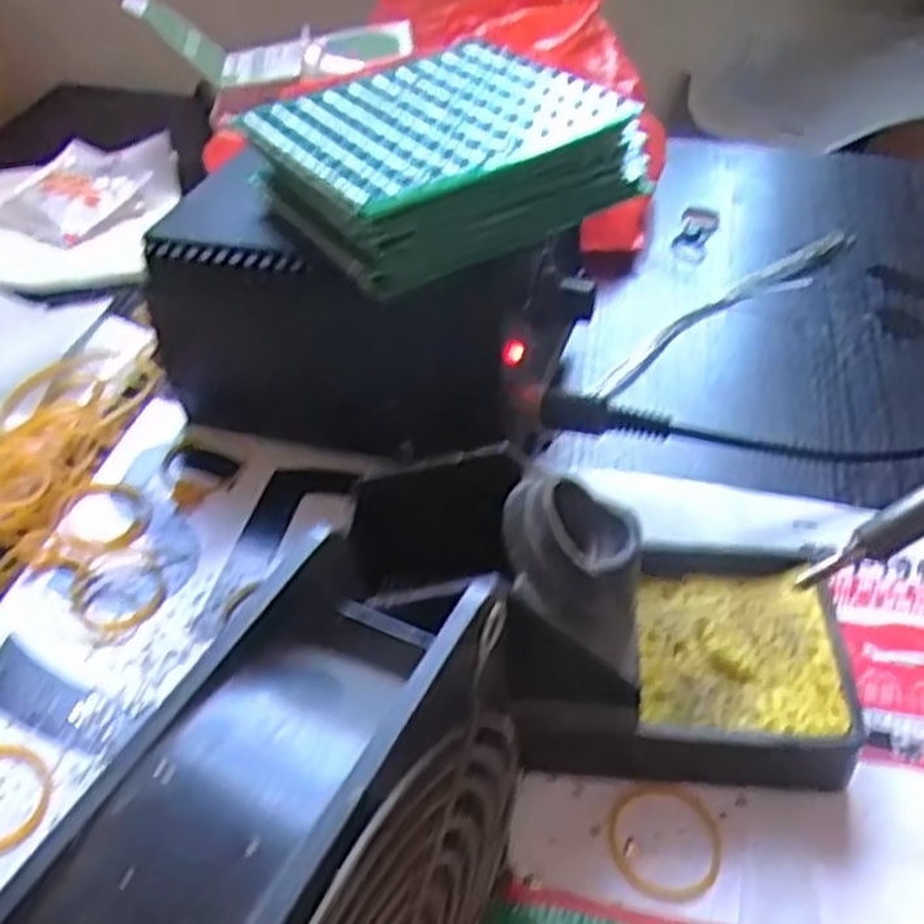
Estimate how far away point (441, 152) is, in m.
0.290
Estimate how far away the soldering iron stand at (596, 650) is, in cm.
26.3
